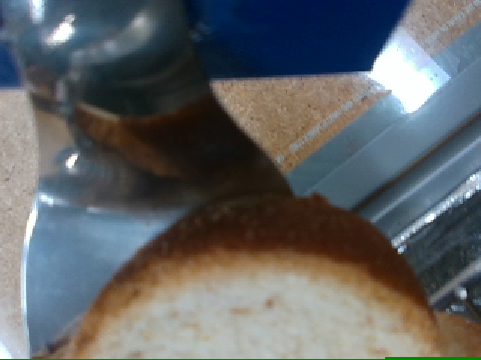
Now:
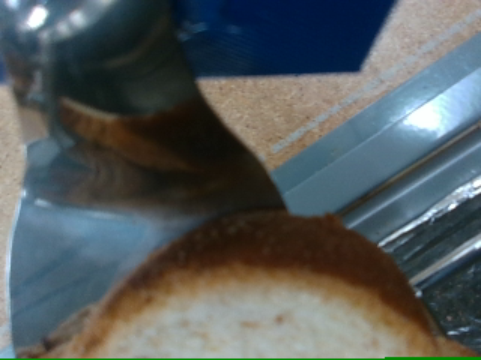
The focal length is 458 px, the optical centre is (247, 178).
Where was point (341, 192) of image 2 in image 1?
[360, 186]
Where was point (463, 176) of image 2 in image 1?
[475, 164]
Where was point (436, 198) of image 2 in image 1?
[452, 187]
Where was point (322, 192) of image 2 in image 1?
[341, 187]
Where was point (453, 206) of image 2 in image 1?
[469, 194]
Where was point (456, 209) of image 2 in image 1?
[472, 198]
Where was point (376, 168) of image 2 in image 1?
[391, 161]
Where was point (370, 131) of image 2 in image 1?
[382, 125]
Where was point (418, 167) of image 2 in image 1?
[432, 157]
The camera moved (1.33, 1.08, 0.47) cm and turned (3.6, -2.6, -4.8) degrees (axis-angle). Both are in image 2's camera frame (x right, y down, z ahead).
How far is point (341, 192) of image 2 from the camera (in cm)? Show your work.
Match in image 1: (360, 186)
Lens distortion: small
With the camera's turn undone = (360, 186) rotated by (-3.6, 2.6, 4.8) degrees = (380, 226)
Shift in x = 380 - 341 = 39 px
Pixels from centre = 380 - 247 = 133 px
Depth = (focal length * move right - pixels from centre * move ahead) / shift = (458 * 1.33 - 133 * 0.47) / 39 = (609.14 - 62.51) / 39 = 546.63 / 39 = 14.0 cm
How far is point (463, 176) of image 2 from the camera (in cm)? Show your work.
Match in image 1: (475, 164)
Lens distortion: small
With the camera's turn undone = (475, 164) rotated by (-3.6, 2.6, 4.8) degrees = (501, 213)
Shift in x = 501 - 463 = 38 px
Pixels from centre = 501 - 247 = 254 px
Depth = (focal length * move right - pixels from centre * move ahead) / shift = (458 * 1.33 - 254 * 0.47) / 38 = (609.14 - 119.38) / 38 = 489.76 / 38 = 12.9 cm
